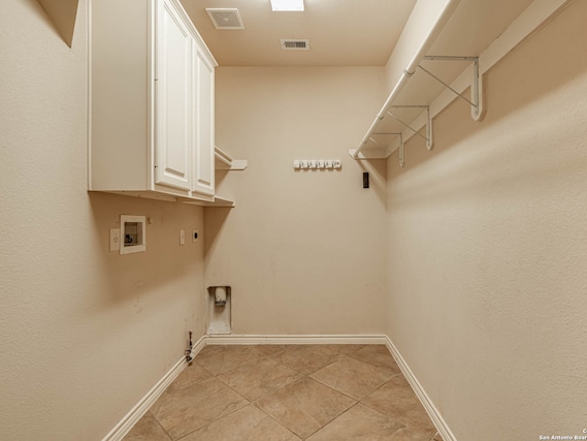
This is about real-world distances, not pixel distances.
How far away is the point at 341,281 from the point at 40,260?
2211 mm

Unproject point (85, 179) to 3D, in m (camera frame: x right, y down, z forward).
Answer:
(-0.95, -0.19, 1.28)

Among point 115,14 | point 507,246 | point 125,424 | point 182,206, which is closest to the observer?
point 507,246

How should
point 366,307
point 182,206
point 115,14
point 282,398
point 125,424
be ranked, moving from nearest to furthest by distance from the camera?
point 115,14, point 125,424, point 282,398, point 182,206, point 366,307

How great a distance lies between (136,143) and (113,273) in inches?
27.5

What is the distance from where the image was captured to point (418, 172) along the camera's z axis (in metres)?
1.90

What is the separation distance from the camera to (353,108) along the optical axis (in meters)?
2.70

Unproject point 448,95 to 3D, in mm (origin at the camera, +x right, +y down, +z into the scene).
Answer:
(786, -633, 1400)

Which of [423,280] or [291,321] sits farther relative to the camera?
[291,321]

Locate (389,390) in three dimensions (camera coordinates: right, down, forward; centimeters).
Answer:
(67, 118, 192)

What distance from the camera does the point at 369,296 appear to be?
2.69m

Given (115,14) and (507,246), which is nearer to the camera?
(507,246)

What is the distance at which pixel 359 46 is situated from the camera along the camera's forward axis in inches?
93.6

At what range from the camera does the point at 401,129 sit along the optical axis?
2089 mm

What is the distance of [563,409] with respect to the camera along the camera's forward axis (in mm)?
776

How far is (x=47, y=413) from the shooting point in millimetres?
1098

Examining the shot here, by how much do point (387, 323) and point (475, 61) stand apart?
2228 mm

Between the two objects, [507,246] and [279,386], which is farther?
[279,386]

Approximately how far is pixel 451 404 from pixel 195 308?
2022 millimetres

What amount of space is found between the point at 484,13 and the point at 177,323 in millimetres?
2488

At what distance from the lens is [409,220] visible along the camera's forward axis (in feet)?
6.84

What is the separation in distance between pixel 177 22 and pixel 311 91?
1487 mm

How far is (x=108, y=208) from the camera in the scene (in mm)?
1434
